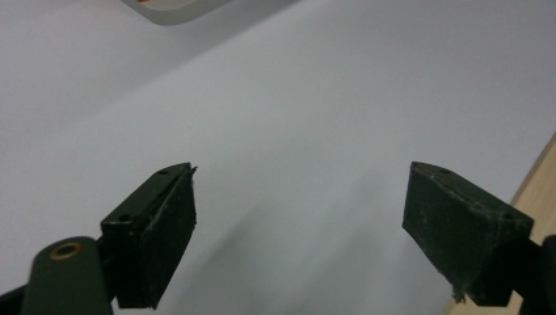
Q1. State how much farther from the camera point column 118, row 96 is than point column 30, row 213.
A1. Depth difference is 46 millimetres.

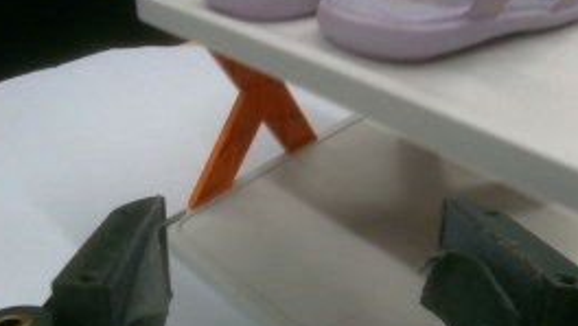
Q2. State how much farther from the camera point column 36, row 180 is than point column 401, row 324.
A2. Depth difference is 95 millimetres.

